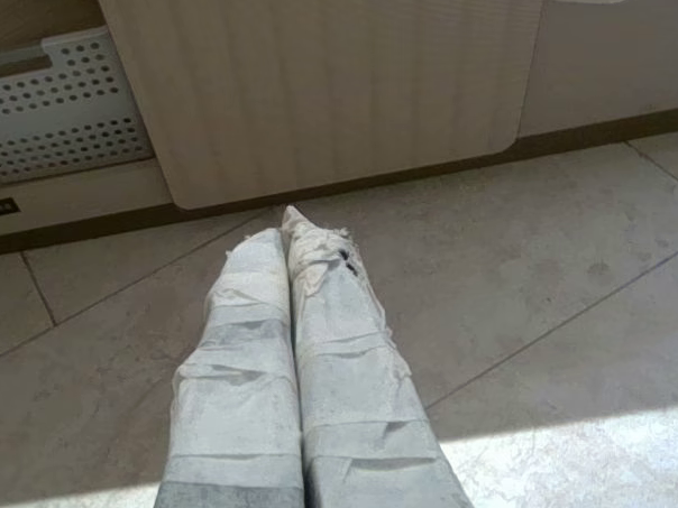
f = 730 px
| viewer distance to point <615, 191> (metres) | 0.92 |
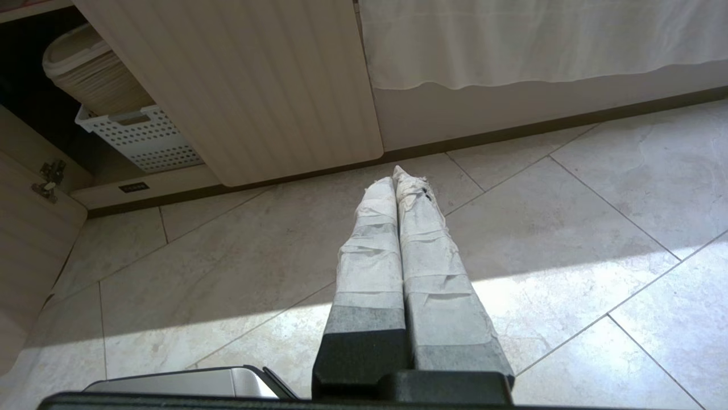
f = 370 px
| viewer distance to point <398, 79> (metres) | 0.72 |
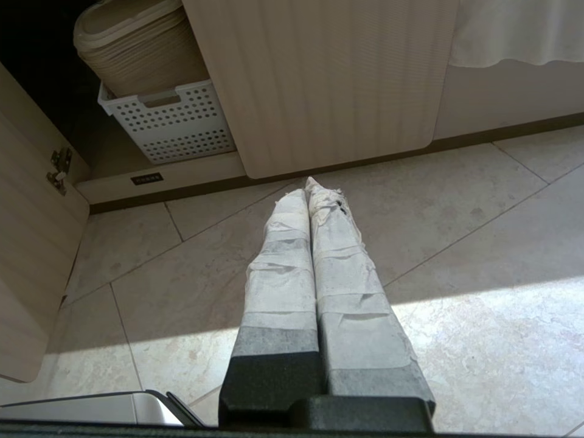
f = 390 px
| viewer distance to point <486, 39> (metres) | 0.67 |
